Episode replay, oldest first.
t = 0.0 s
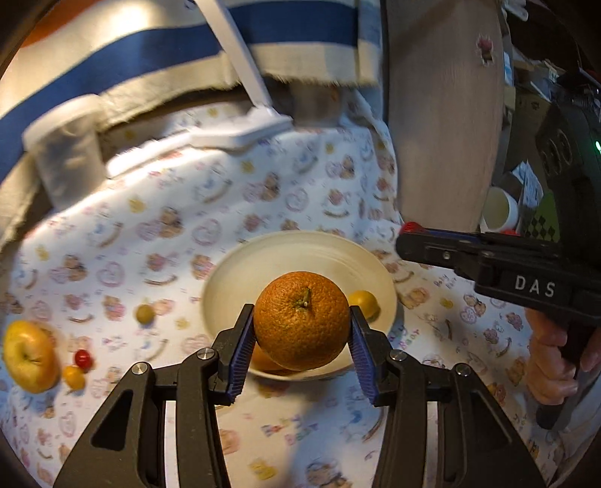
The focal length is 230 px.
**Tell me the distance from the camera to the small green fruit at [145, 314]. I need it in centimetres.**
21.0 centimeters.

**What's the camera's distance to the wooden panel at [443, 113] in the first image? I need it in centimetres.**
25.5 centimeters.

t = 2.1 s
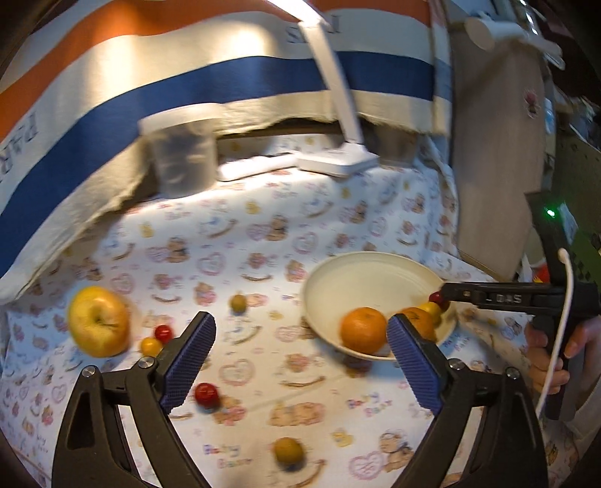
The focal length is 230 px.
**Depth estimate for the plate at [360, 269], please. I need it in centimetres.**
33.8 centimeters.

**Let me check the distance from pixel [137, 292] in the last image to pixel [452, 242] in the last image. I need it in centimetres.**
56.5 centimeters.

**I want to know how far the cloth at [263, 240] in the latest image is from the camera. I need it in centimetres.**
30.1 centimeters.

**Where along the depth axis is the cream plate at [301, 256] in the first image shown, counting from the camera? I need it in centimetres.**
29.2 centimeters.

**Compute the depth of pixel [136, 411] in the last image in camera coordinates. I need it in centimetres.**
4.1 centimeters.

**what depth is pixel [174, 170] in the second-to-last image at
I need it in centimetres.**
20.4 centimeters.

